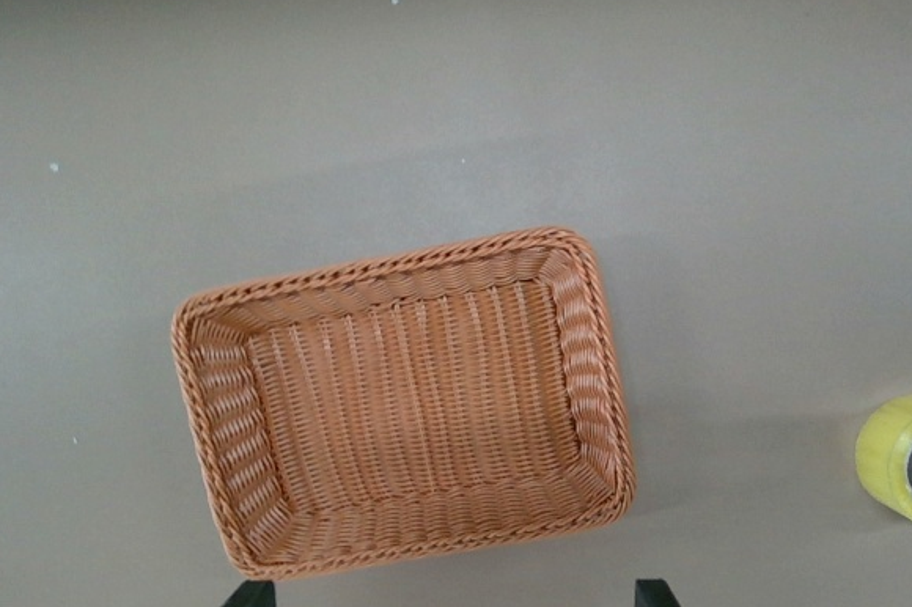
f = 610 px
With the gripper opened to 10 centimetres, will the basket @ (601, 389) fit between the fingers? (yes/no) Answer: no
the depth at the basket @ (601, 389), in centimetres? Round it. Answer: 49
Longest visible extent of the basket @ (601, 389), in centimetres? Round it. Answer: 34
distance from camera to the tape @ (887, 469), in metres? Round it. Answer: 0.51
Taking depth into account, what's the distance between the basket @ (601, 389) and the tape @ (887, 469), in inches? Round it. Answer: 10
